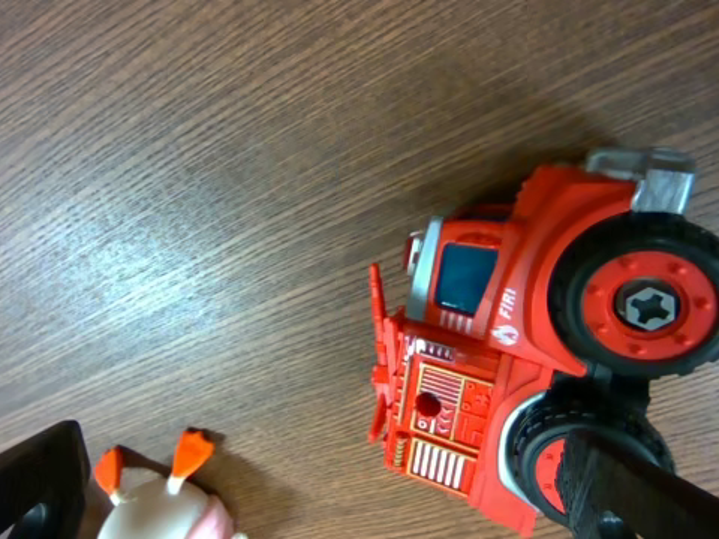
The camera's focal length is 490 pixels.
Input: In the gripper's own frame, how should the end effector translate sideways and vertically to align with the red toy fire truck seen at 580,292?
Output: 0.051 m right / 0.025 m up
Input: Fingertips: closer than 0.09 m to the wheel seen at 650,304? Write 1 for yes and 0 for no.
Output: 1
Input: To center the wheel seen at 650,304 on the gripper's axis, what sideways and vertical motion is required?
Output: 0.062 m right / 0.026 m up
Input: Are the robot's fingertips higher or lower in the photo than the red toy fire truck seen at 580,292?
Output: lower
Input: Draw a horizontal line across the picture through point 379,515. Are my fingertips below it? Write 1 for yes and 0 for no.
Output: 0
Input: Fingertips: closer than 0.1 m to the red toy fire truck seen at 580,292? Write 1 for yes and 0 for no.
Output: 1
